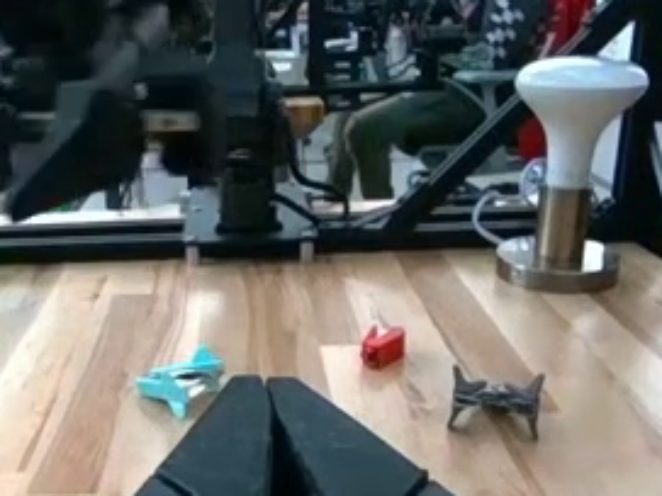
Q: distance between the surface at column 612, row 370 and the surface at column 595, row 351? [cm] Roughly is fine.
Around 3cm.
Is the surface at column 595, row 351 more remote from the camera than the surface at column 539, row 15? (yes/no)
no
How far from the camera would you say the surface at column 271, row 319 is? [cm] Roughly is fine.
About 63cm from the camera.
Which has more distance from the camera: the surface at column 612, row 370 or the surface at column 337, row 239?
Farther: the surface at column 337, row 239
What's the distance to the surface at column 546, row 222 from the camera position? [cm] Roughly is fine.
Its depth is about 71cm.
Tell me the distance between the camera and the surface at column 310, row 434. [cm] Roughly is fine.
9cm.
I'm wondering how far the surface at column 337, row 239 is from the surface at column 271, row 319. [cm] Roughly is fine.
My estimate is 18cm.
Give the 3D distance separating the surface at column 539, row 15 and the surface at column 546, row 222. [cm] Roughly is fine.
Close to 185cm.
